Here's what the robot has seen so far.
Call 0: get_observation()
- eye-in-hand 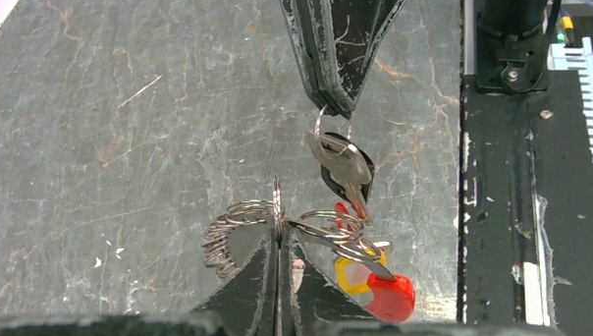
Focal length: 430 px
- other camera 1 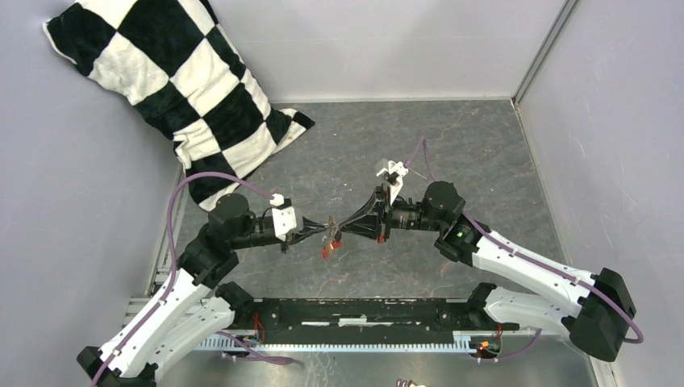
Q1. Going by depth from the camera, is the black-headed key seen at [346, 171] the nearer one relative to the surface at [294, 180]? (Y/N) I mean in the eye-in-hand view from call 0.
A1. Y

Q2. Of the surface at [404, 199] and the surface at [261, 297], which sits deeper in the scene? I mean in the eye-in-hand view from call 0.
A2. surface at [404, 199]

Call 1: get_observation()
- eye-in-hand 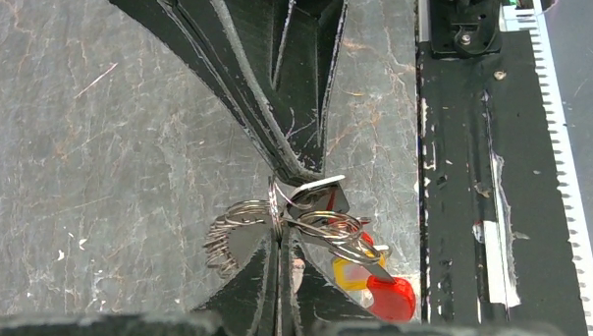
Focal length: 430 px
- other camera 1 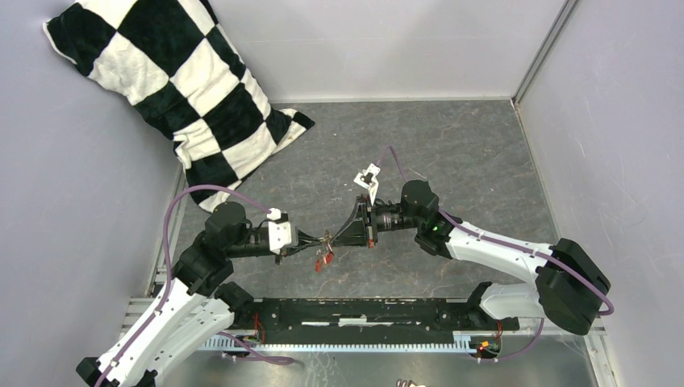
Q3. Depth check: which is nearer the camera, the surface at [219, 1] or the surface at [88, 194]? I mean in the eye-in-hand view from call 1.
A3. surface at [219, 1]

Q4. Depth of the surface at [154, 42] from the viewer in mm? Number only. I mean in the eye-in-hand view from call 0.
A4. 593

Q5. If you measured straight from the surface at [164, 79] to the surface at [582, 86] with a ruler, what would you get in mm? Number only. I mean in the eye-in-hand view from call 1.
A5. 447

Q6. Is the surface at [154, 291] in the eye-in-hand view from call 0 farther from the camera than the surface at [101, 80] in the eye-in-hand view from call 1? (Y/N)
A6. N

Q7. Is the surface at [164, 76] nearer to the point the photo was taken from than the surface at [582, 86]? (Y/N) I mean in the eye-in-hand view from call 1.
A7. N

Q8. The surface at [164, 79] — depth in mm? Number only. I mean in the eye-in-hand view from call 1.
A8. 515

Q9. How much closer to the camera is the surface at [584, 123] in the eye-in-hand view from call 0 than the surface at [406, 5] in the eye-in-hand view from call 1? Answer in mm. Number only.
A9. 91

